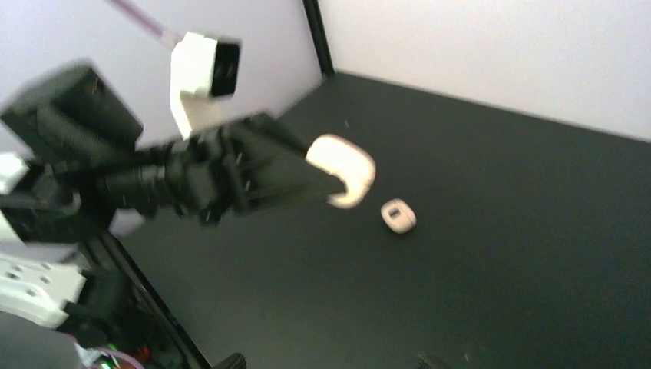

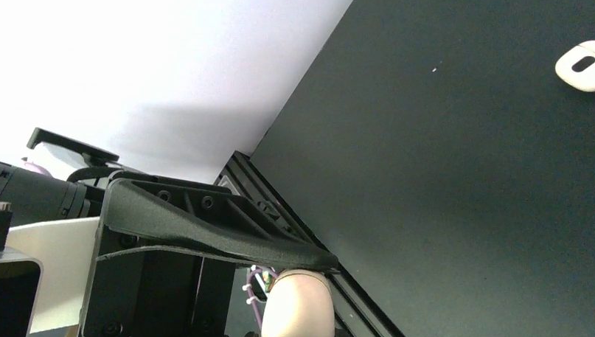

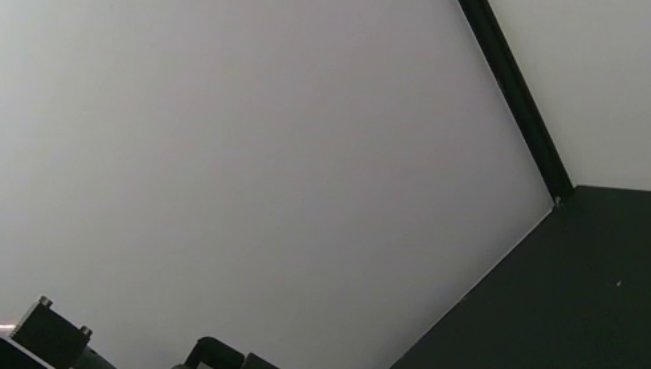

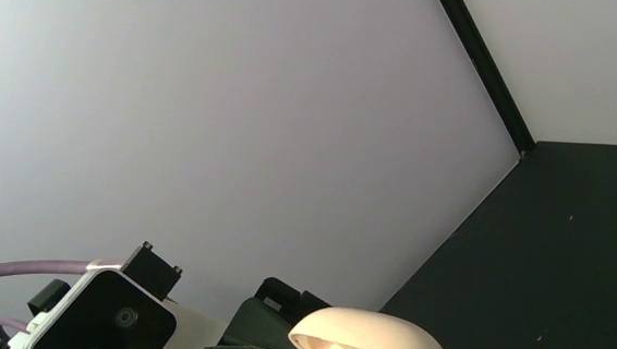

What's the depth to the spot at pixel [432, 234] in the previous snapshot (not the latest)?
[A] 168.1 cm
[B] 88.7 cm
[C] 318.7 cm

B

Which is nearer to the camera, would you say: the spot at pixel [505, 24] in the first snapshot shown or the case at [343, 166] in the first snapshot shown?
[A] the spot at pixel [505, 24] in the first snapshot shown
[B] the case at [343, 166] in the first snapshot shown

B

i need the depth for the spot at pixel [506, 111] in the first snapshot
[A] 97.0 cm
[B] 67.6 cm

B

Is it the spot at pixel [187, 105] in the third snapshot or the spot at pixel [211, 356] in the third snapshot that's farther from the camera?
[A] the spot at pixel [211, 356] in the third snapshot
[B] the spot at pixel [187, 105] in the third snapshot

B

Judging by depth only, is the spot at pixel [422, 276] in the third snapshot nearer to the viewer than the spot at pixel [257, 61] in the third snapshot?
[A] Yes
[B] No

B

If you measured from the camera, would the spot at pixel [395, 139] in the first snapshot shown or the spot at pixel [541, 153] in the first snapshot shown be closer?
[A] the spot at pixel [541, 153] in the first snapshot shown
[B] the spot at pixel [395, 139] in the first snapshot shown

A

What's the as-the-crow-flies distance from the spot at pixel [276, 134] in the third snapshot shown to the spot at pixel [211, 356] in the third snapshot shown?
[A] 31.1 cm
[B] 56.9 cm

B

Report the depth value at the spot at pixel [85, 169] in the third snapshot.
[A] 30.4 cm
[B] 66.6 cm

B

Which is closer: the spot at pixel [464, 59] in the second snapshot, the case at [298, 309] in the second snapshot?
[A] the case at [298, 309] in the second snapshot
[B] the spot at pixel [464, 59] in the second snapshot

A

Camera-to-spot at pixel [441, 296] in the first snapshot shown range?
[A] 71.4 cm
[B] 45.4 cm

B

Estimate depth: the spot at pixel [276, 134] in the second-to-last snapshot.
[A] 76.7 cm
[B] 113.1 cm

A

